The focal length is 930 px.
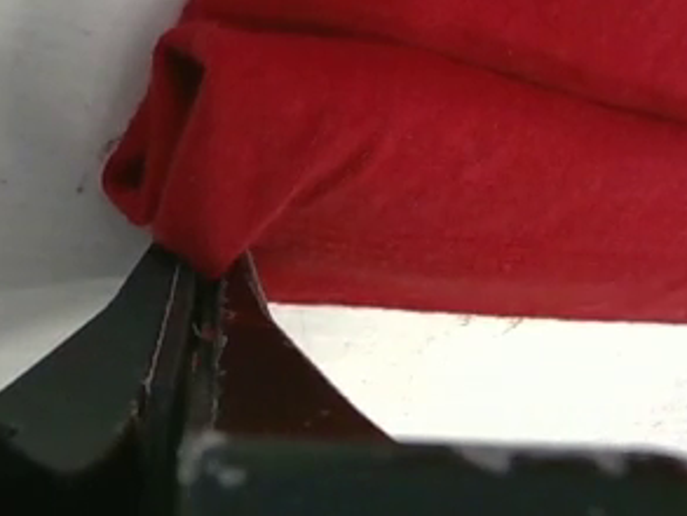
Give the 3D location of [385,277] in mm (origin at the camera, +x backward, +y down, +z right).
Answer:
(-174, 3, 7)

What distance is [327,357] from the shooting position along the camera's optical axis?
0.188m

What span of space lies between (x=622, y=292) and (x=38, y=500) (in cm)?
18.9

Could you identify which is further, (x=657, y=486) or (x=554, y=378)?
(x=554, y=378)

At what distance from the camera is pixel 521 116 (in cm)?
16.1

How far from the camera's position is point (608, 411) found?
0.264 metres

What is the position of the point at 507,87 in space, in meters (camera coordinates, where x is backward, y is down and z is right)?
(-0.160, -0.029, 0.028)

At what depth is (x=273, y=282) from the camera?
0.161 m

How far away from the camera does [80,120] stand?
0.409 ft

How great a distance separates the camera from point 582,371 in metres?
0.243

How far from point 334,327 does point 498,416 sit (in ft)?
0.231

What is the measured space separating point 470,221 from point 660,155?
47 mm

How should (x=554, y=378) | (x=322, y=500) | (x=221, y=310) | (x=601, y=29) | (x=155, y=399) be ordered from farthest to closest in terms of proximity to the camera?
(x=554, y=378) > (x=601, y=29) > (x=221, y=310) > (x=155, y=399) > (x=322, y=500)

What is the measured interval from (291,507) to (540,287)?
0.172 m

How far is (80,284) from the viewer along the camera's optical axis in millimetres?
144

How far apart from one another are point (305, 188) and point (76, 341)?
54 mm

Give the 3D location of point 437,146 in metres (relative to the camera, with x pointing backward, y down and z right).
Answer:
(-0.151, -0.018, 0.015)

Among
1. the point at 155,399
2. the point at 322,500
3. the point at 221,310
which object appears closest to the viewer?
the point at 322,500

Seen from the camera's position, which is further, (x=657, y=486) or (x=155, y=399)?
(x=155, y=399)

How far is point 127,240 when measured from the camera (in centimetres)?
14.3

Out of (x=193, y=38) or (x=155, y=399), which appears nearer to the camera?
(x=155, y=399)

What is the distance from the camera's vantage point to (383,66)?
140 mm

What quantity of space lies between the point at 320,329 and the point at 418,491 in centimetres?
14.8
